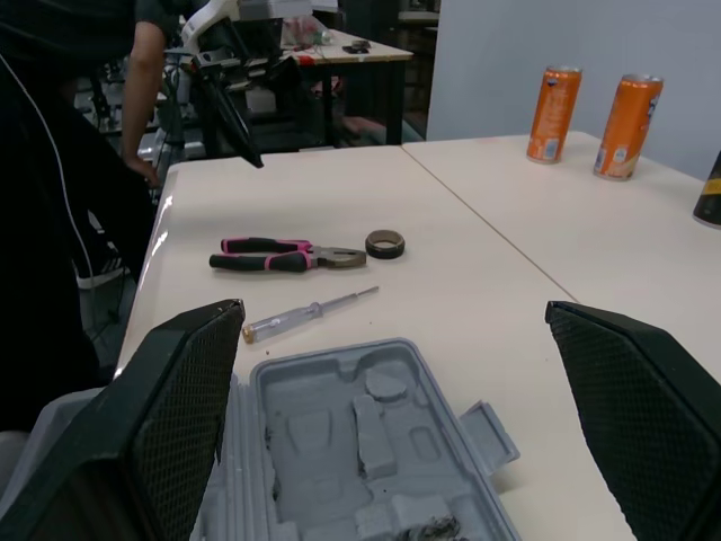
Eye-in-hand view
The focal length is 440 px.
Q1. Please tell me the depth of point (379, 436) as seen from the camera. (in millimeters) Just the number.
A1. 263

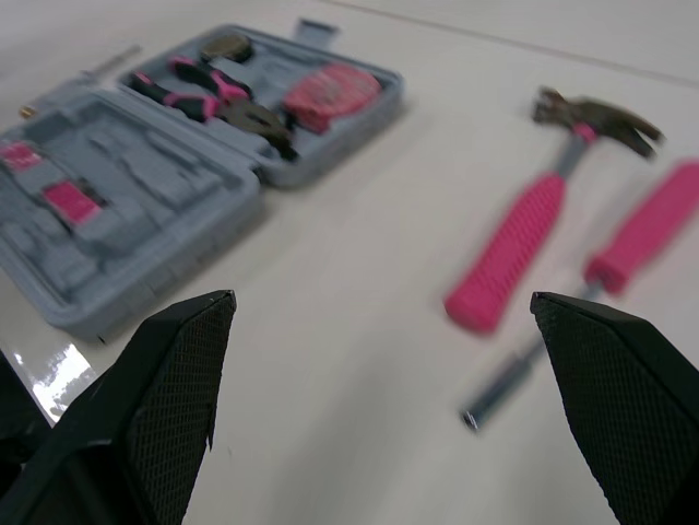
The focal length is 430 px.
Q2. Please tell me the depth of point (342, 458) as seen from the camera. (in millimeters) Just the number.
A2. 136

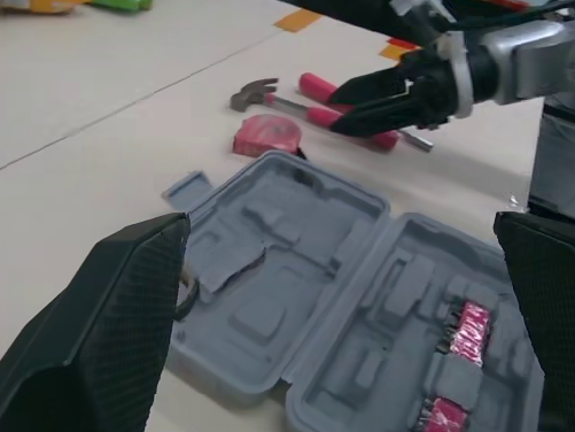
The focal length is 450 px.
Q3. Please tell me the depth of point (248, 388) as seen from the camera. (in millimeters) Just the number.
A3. 231

